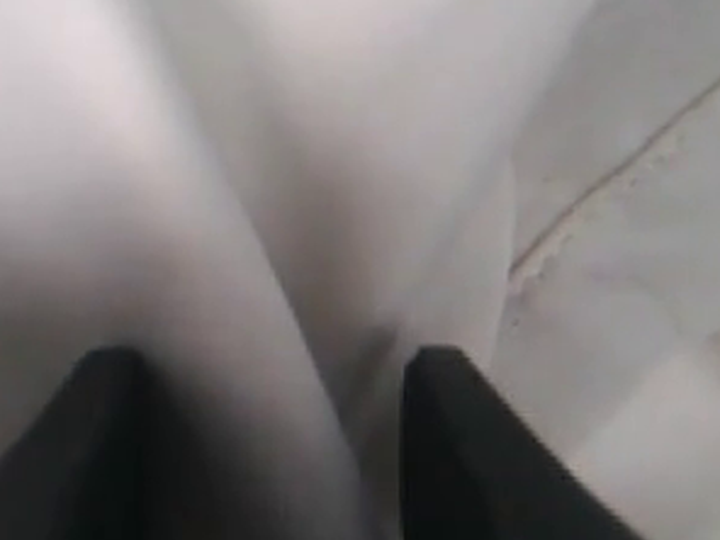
Operator: Compute the depth of pixel (x=329, y=100) in camera coordinates.
Robot: 5.0 in
Operator: Compute the depth of pixel (x=152, y=477) in camera coordinates.
Robot: 4.7 in
Operator: Compute the depth of pixel (x=186, y=356) in camera coordinates.
Robot: 4.6 in
Operator: Compute the depth of pixel (x=351, y=37) in camera coordinates.
Robot: 5.0 in
Operator: Compute the depth of pixel (x=256, y=375) in camera coordinates.
Robot: 4.5 in
